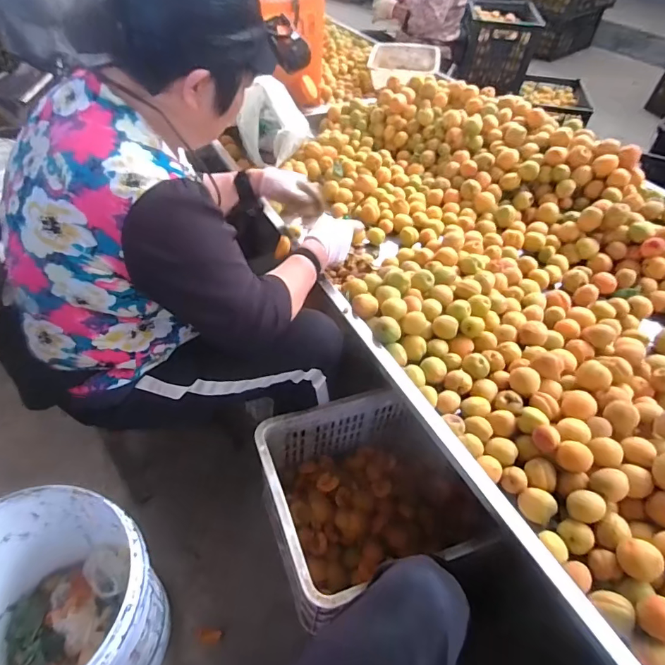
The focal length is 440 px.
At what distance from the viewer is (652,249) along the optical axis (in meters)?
1.083

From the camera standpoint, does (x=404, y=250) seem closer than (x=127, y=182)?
No

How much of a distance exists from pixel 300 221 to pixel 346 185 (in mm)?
222

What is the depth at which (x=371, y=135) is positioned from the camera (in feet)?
5.027

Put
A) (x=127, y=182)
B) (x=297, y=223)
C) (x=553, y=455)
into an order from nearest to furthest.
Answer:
(x=127, y=182) < (x=553, y=455) < (x=297, y=223)

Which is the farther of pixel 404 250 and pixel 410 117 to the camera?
pixel 410 117

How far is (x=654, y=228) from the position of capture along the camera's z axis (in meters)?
1.100

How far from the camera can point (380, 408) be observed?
100.8 cm

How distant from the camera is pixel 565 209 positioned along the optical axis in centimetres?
125.4

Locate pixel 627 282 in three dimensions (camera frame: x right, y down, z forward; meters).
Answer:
(0.669, -0.108, 1.063)

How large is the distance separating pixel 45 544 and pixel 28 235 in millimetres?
550

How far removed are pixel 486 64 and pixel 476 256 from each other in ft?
6.332

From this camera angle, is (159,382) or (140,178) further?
(159,382)

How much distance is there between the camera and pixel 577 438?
68.9 centimetres

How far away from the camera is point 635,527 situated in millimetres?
633

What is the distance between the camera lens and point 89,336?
2.173 feet

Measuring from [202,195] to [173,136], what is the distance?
133mm

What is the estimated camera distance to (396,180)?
1.318 metres

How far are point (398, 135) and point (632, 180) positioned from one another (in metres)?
0.660

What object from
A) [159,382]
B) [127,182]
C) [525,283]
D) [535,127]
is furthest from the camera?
[535,127]

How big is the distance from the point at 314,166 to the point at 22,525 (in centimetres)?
113.5

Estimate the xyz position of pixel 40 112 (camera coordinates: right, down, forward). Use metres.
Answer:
(-0.414, -0.309, 0.624)

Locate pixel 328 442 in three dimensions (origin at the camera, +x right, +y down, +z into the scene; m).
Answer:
(-0.010, 0.262, 1.021)
